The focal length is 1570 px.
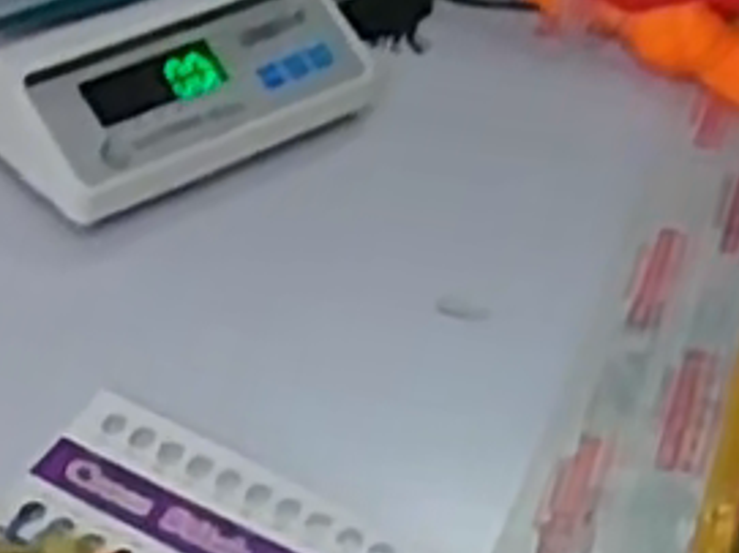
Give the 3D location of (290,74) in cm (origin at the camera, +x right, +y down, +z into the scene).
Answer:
(-4.0, -10.1, 78.4)

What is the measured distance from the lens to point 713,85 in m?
0.88

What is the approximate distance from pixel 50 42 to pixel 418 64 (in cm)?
21.1

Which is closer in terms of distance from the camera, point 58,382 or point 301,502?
point 301,502

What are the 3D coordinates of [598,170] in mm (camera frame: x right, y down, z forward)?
(122, -57, 846)

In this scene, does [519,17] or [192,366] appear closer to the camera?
[192,366]

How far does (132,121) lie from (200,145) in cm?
3.9

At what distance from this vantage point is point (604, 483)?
64.9 centimetres

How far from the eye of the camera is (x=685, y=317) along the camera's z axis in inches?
28.61

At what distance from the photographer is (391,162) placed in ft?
2.65

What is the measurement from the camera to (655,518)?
0.64 metres

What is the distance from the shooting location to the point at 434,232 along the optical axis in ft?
2.64

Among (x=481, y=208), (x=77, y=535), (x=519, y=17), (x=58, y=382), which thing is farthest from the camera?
(x=519, y=17)

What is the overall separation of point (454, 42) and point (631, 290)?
0.696 ft

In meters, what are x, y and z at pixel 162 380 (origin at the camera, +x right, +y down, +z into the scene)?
(-0.099, 0.050, 0.749)

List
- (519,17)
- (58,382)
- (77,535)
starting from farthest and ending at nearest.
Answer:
(519,17), (58,382), (77,535)

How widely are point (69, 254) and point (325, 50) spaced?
6.81 inches

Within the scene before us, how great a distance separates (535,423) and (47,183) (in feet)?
0.90

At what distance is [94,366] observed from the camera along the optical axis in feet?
2.41

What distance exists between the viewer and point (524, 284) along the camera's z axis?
0.81 m

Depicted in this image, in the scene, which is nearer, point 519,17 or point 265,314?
point 265,314

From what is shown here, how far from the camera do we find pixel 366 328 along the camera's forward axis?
0.79m

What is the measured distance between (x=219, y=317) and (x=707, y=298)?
23.2 centimetres
